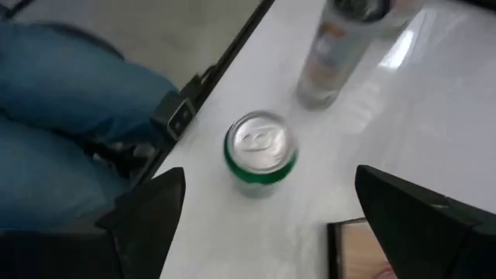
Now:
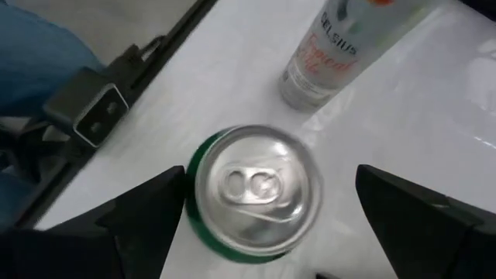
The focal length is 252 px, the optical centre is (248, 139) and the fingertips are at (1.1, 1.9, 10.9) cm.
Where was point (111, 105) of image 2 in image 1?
[185, 112]
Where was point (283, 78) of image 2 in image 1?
[298, 86]
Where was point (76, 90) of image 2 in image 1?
[167, 104]
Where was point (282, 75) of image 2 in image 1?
[297, 84]
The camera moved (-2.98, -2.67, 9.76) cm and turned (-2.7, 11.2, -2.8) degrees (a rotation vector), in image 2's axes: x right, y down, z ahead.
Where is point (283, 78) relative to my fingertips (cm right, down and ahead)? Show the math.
In image 1: (298, 86)
Lens distortion: small
With the camera's turn undone = (298, 86) rotated by (2.7, -11.2, 2.8) degrees = (251, 76)
Disparity in x = 251 - 283 = -32 px
Pixels from centre = 251 - 248 = 3 px
Depth = (focal length * move right - pixels from centre * move ahead) / disparity = (252 * (-2.98) - 3 * 9.76) / (-32) = (-750.96 - 29.28) / (-32) = -780.24 / (-32) = 24.4 cm
Right of the camera = (x - centre x) * depth / focal length = (283 - 248) * 24.4 / 252 = 3.4 cm
Down from the camera = (y - centre y) * depth / focal length = (78 - 139) * 24.4 / 252 = -5.9 cm
From the fingertips = (right, down, depth) - fingertips = (3.4, -5.9, 24.4) - (1.1, 1.9, 10.9) = (2.3, -7.8, 13.5) cm
Would closing now pinch that exact spot? no
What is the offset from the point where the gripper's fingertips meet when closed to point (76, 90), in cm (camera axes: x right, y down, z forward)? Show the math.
In image 1: (167, 104)
Lens distortion: small
With the camera's turn undone = (167, 104) rotated by (2.7, -11.2, 2.8) degrees = (110, 83)
Disparity in x = 110 - 76 = 34 px
Pixels from centre = 110 - 248 = -138 px
Depth = (focal length * move right - pixels from centre * move ahead) / disparity = (252 * (-2.98) - (-138) * 9.76) / 34 = (-750.96 - (-1346.88)) / 34 = 595.92 / 34 = 17.5 cm
Right of the camera = (x - centre x) * depth / focal length = (76 - 248) * 17.5 / 252 = -11.9 cm
Down from the camera = (y - centre y) * depth / focal length = (90 - 139) * 17.5 / 252 = -3.4 cm
From the fingertips = (right, down, depth) - fingertips = (-11.9, -3.4, 17.5) - (1.1, 1.9, 10.9) = (-13.0, -5.3, 6.6) cm
Would closing now pinch that exact spot? no
